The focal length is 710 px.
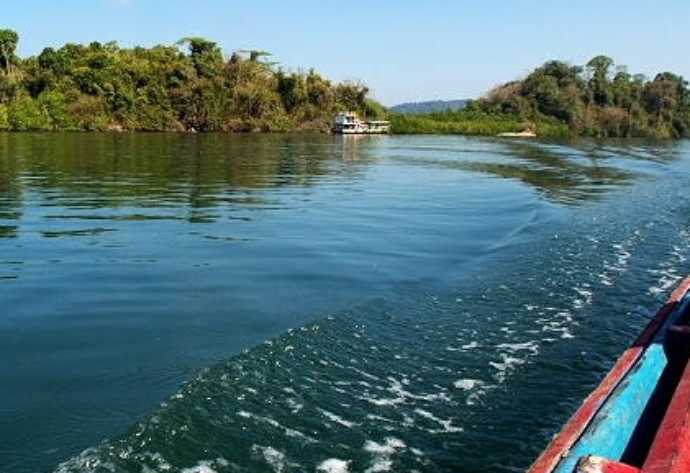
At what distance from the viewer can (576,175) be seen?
69.3ft

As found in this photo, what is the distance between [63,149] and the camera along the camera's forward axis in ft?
86.1

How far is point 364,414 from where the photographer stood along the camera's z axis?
3.74 meters

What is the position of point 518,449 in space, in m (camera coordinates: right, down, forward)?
(0.79, 1.00, 3.61)

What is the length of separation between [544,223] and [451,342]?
6.60 meters

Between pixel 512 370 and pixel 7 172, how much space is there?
48.1 ft

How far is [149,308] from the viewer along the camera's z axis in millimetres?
5298

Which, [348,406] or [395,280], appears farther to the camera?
[395,280]

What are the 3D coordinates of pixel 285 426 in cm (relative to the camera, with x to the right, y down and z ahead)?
(-30, 92, 349)

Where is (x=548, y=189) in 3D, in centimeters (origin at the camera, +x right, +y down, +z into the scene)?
(437, -109, 1680)

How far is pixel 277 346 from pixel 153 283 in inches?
75.6

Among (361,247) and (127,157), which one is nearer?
(361,247)

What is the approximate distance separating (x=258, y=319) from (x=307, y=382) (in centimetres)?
125

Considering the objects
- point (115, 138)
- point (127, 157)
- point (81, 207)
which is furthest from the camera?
point (115, 138)

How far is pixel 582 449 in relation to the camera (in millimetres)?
2308

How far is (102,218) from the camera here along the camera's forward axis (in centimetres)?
955

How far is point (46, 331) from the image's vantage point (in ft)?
15.1

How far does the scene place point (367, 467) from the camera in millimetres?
3224

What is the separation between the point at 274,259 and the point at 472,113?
240ft

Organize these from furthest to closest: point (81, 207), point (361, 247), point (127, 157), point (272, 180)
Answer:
1. point (127, 157)
2. point (272, 180)
3. point (81, 207)
4. point (361, 247)

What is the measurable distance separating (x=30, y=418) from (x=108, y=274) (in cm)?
309

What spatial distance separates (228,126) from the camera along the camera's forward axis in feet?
198

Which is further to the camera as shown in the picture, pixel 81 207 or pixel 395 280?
pixel 81 207
